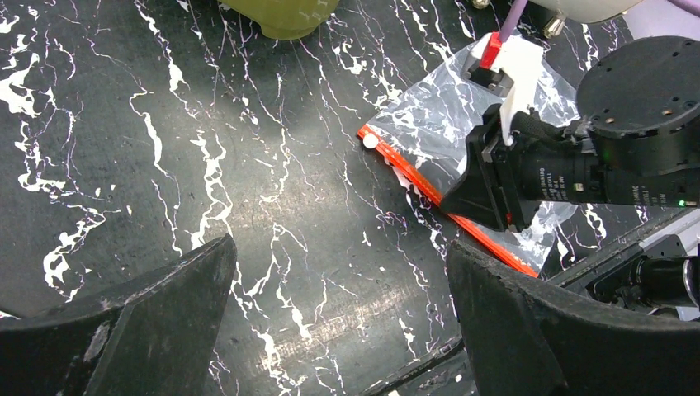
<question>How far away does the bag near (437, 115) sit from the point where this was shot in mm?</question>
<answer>429</answer>
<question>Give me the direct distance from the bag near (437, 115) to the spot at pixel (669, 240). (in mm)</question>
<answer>400</answer>
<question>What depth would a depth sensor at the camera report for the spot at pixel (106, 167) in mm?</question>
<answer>304</answer>
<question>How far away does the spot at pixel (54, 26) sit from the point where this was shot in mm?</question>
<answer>314</answer>
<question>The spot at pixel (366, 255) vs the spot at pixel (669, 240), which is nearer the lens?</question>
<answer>spot at pixel (366, 255)</answer>
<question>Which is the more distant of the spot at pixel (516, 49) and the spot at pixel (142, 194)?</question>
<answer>spot at pixel (142, 194)</answer>
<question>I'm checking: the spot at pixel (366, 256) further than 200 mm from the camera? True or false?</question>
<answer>True.</answer>
